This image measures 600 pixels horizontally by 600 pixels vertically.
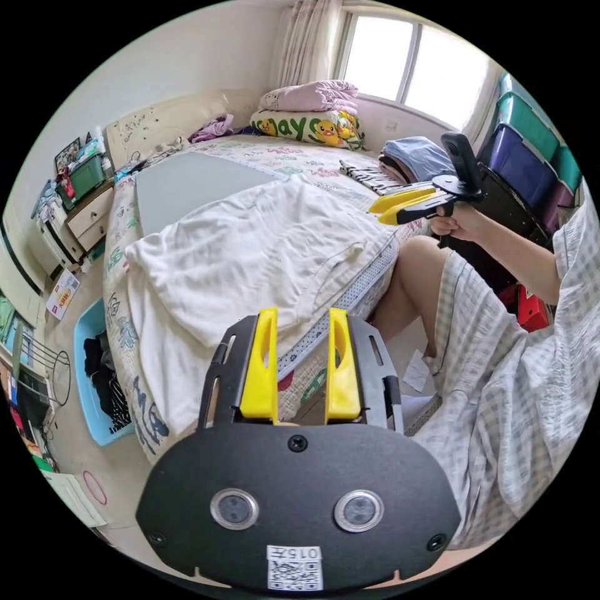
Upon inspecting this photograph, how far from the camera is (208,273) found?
31.7 centimetres

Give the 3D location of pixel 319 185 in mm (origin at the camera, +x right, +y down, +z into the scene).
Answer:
(79, -544, 687)

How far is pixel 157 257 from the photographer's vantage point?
12.87 inches

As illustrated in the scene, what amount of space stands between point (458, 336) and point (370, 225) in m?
0.408

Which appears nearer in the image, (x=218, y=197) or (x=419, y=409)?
(x=419, y=409)

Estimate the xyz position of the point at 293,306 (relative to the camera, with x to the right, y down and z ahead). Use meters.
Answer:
(-0.015, 0.001, 0.321)

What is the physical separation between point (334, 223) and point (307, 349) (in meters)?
0.349

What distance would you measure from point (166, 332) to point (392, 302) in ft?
2.312

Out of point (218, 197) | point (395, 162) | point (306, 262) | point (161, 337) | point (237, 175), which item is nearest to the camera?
point (161, 337)

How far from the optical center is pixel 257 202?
0.456 metres

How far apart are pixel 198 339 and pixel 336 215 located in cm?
48.3

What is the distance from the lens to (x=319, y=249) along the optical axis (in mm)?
400

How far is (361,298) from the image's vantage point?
431mm

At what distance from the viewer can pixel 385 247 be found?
483 millimetres

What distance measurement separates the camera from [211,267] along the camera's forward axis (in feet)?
1.063

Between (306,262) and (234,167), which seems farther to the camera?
(234,167)

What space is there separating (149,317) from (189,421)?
0.217 metres

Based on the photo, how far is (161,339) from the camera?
25.6cm

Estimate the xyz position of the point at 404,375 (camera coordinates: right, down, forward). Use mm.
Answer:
(709, 481, 1029)

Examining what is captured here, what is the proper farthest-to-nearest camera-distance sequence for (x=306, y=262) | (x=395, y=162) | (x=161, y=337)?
(x=395, y=162) > (x=306, y=262) > (x=161, y=337)

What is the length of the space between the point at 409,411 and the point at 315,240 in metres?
0.609

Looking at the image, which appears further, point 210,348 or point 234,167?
point 234,167

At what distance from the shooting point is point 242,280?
329mm
